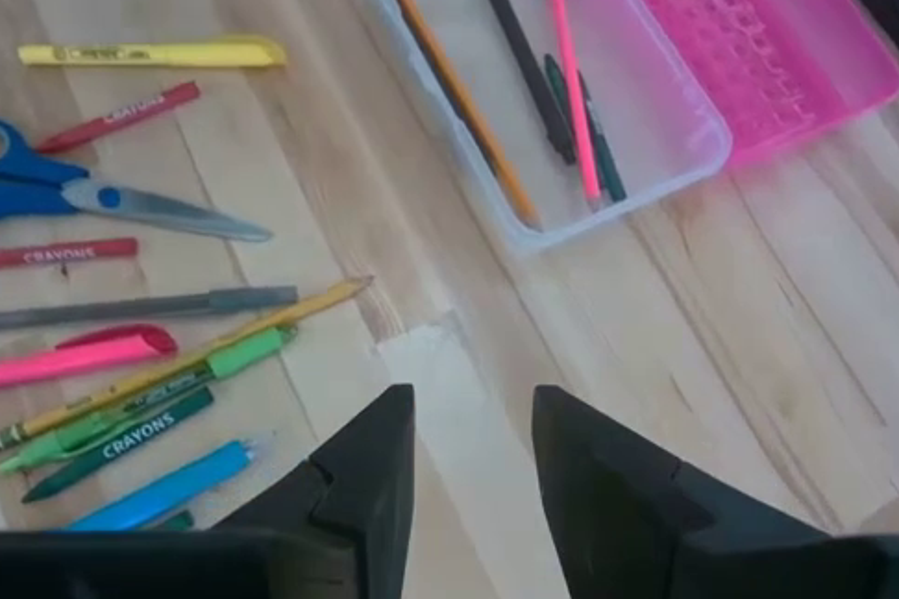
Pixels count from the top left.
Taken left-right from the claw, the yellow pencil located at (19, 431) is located eighteen centimetres to the left.
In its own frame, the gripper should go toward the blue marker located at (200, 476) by eleven centimetres to the left and eleven centimetres down.
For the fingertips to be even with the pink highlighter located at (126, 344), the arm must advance fifteen centimetres.
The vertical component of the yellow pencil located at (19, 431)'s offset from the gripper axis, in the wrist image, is nine centimetres down.
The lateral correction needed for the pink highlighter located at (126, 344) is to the left.
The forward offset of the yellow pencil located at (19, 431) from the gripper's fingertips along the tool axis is thirteen centimetres.
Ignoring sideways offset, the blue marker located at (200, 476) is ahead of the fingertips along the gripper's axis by twelve centimetres.
